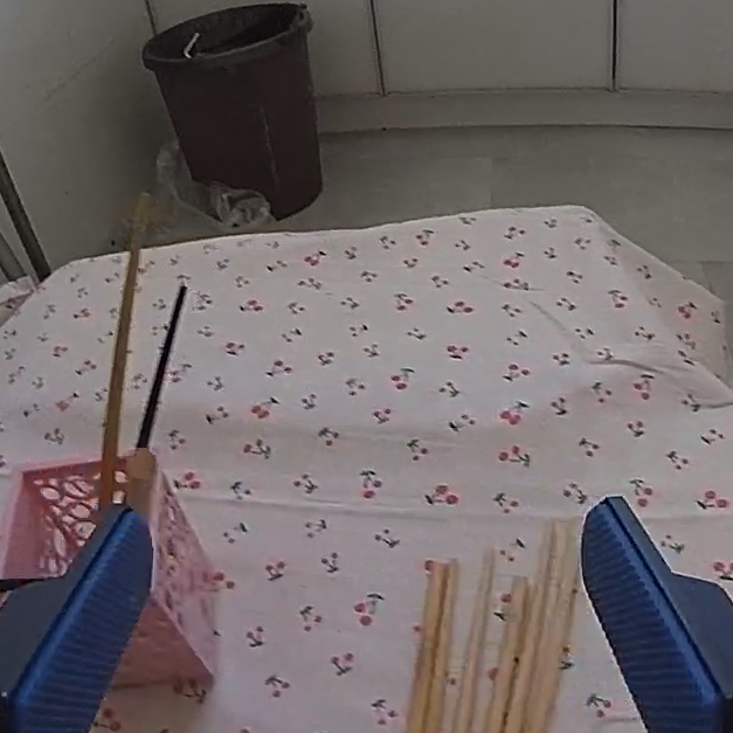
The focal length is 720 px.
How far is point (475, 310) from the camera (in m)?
0.49
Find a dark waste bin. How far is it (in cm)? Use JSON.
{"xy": [235, 68], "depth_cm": 93.1}
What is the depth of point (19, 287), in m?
0.64
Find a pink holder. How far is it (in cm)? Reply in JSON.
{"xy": [46, 527], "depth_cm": 30.6}
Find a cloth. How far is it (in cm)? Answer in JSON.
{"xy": [391, 400], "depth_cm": 43.8}
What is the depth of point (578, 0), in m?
1.06
